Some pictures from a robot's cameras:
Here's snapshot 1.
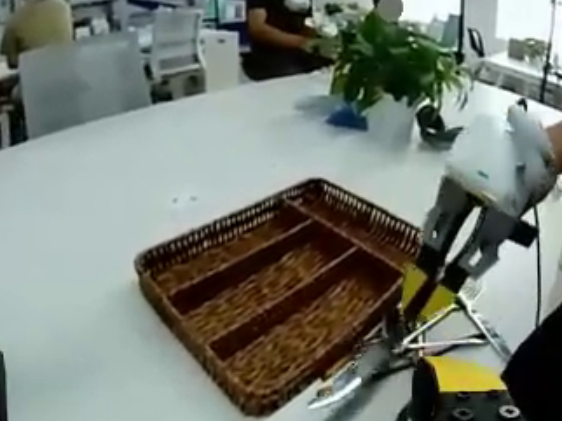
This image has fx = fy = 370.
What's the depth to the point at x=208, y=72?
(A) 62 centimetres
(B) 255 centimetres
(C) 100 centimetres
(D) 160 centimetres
(B)

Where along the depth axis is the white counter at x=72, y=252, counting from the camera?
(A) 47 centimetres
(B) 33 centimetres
(A)

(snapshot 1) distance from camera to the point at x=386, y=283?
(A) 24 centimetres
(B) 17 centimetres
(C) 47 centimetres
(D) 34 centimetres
(C)

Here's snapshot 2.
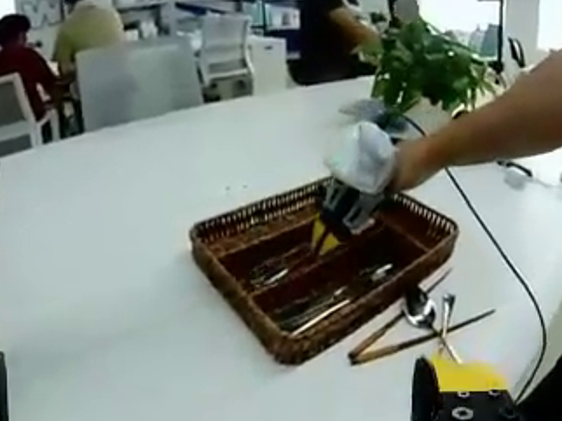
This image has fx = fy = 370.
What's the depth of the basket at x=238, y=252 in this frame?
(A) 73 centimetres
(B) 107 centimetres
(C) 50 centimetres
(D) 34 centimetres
(C)

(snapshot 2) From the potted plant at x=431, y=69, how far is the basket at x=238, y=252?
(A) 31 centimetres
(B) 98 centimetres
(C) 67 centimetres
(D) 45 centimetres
(C)

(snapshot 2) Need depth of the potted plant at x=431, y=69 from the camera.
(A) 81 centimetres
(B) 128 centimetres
(A)

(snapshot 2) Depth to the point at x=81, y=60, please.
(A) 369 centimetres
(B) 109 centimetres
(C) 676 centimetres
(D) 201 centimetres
(B)

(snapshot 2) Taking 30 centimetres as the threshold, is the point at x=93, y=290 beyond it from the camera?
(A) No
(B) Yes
(B)

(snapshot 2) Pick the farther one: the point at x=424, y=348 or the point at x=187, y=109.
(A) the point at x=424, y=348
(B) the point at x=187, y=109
(B)

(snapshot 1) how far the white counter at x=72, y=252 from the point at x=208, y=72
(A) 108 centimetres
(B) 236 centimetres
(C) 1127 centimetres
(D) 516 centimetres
(B)

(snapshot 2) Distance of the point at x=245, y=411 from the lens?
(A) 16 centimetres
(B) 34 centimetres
(B)

